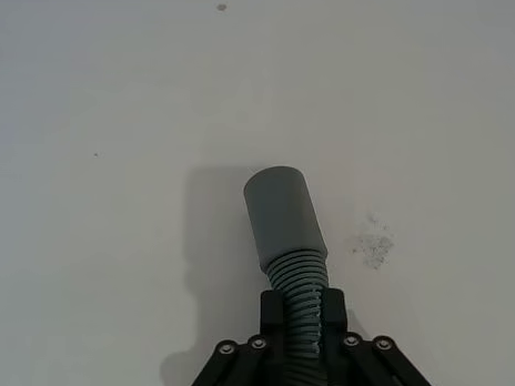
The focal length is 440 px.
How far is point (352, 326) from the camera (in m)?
0.203
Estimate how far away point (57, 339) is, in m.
0.199
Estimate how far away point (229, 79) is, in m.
0.251
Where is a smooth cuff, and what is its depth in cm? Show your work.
Pixel: (283, 216)
Opposite edges: (251, 224), (312, 207)
Apparent size = √((312 - 251)² + (224 - 207)²) = 63 px
Real size ≈ 2.7 cm
Depth = focal length · real size / apparent size = 440 · 2.7 / 63 = 18.9 cm
